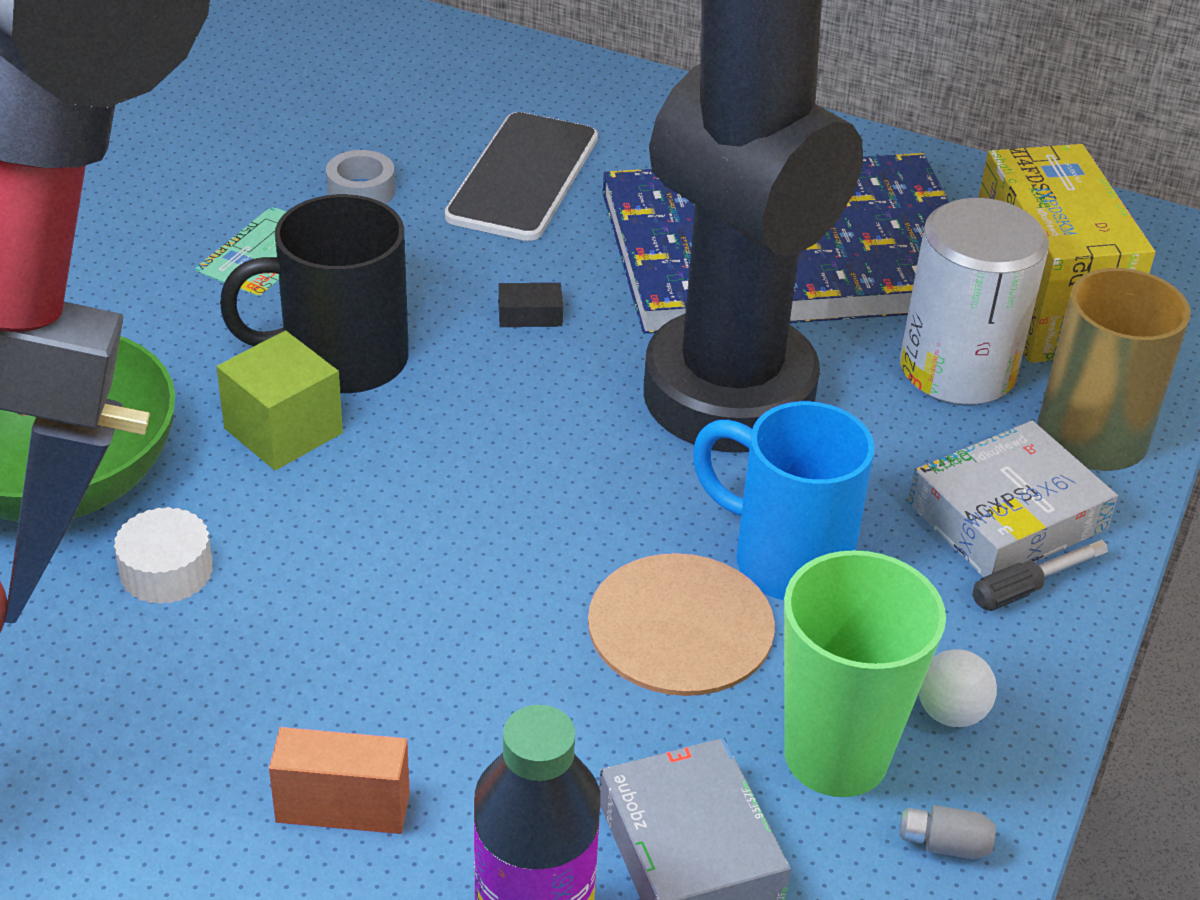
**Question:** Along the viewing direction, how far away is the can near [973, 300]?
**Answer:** ~111.4 centimetres.

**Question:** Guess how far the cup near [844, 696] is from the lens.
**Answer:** ~88.0 centimetres.

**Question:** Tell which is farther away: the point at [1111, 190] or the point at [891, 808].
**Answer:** The point at [1111, 190].

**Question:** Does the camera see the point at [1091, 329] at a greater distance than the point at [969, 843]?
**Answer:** Yes.

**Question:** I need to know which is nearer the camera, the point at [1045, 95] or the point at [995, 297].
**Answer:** The point at [995, 297].

